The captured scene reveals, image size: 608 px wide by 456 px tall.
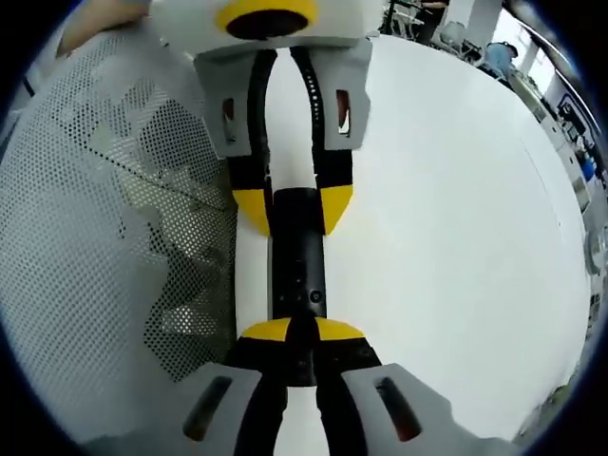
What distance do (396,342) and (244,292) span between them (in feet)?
0.416

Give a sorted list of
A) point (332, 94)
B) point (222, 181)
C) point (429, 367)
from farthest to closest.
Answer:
point (222, 181) > point (429, 367) > point (332, 94)

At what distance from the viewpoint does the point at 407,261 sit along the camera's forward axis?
14.6 cm

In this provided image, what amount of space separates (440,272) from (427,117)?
21.3 centimetres

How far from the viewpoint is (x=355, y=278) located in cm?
14.5

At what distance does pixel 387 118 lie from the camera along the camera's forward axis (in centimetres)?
20.6

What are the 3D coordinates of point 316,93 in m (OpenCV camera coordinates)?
(0.008, -0.071, 0.089)

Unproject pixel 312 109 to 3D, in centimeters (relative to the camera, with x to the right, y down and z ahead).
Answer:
(0.5, -6.5, 9.7)

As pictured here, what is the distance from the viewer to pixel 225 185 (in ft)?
0.586

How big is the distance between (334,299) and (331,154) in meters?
0.101

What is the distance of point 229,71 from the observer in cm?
7.4

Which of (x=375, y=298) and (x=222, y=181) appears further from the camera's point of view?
(x=222, y=181)

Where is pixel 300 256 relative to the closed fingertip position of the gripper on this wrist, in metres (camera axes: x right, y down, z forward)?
(-0.012, -0.035, 0.014)

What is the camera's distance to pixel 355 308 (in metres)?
0.137

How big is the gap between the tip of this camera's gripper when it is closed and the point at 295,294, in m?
0.018

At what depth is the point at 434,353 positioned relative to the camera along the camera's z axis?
11.4 cm

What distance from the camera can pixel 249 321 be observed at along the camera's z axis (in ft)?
0.452

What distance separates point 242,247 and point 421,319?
16.0 cm

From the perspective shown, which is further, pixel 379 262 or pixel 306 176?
pixel 306 176

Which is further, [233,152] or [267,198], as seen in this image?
[267,198]

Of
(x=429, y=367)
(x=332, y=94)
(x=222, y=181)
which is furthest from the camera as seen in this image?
(x=222, y=181)

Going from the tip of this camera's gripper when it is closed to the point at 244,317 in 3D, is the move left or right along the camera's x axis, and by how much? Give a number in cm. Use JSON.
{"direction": "left", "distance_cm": 5.6}

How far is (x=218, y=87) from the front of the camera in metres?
0.080

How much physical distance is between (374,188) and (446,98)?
28.5 cm

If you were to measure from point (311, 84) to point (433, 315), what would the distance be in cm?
18.7

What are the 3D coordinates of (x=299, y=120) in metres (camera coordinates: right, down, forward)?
(-0.003, -0.124, 0.208)

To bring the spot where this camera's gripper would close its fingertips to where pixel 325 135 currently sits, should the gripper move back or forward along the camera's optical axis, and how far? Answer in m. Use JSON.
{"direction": "back", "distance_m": 0.027}
